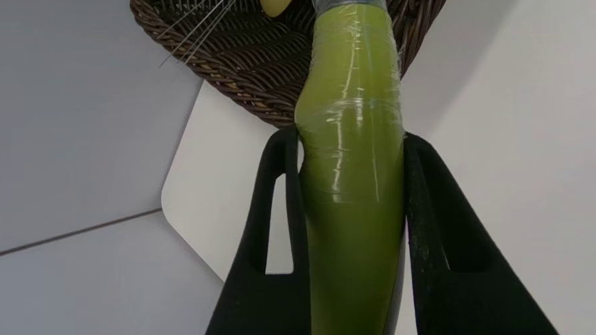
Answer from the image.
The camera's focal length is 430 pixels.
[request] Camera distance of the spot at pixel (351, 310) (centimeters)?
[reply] 11.3 cm
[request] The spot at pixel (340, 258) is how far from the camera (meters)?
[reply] 0.110 m
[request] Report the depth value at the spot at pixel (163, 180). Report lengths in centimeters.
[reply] 47.3 cm
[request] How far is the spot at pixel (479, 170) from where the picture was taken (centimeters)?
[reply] 28.5 cm
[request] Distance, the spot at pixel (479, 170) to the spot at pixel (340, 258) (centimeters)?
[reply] 20.9 cm
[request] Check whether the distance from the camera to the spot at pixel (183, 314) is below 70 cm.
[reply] yes
